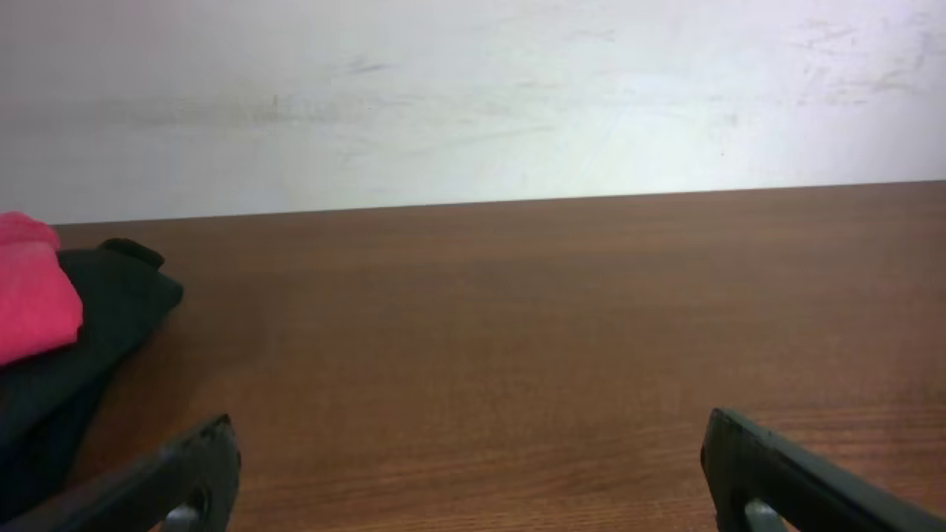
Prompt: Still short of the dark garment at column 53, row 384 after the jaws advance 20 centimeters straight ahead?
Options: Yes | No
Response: No

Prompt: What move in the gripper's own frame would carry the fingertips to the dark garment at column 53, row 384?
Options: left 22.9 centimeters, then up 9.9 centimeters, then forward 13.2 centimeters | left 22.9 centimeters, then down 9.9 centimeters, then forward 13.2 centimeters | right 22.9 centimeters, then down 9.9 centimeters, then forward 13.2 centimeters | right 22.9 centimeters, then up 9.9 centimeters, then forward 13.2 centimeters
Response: left 22.9 centimeters, then down 9.9 centimeters, then forward 13.2 centimeters

